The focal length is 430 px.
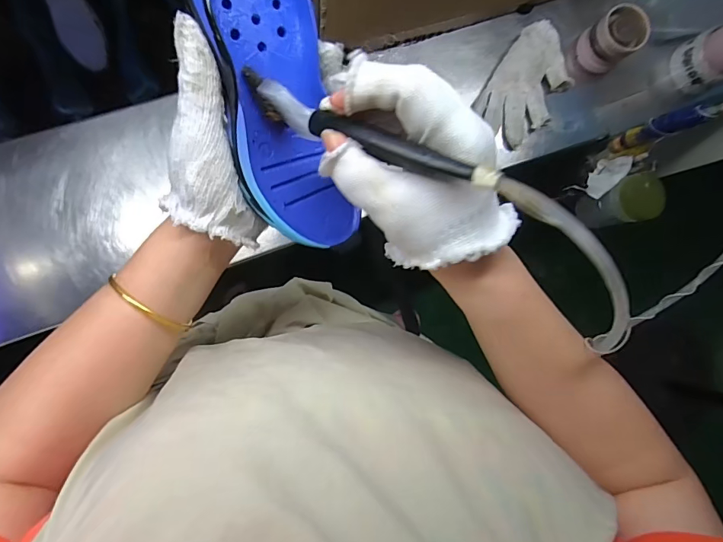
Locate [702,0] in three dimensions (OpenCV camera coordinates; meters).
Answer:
(0.495, -0.393, 0.625)

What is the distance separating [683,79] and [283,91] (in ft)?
2.26

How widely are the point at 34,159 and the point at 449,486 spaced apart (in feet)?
2.01

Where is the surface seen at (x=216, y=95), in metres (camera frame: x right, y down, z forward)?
(-0.085, -0.103, 0.248)

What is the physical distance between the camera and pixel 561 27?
63.5 centimetres

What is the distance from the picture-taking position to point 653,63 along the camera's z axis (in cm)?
68.6

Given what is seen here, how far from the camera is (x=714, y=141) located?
89.4 cm

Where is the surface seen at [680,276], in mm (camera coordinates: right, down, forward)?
(344, 6, 471)

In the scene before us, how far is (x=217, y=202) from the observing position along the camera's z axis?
264mm

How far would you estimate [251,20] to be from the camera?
256mm

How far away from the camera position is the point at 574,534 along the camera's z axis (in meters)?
0.18

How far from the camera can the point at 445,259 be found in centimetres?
23.0

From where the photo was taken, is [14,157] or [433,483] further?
[14,157]

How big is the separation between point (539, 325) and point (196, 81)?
24.4cm

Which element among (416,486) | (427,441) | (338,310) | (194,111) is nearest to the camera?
(416,486)

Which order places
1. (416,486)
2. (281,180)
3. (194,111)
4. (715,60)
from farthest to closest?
1. (715,60)
2. (281,180)
3. (194,111)
4. (416,486)

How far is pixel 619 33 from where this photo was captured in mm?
595

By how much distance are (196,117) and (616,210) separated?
67.7cm

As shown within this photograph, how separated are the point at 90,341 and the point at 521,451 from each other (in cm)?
25.3

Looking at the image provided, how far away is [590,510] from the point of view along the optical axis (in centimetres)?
19.2

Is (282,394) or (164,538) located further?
(282,394)

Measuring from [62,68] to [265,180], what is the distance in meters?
0.51

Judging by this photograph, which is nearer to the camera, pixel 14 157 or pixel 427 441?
pixel 427 441
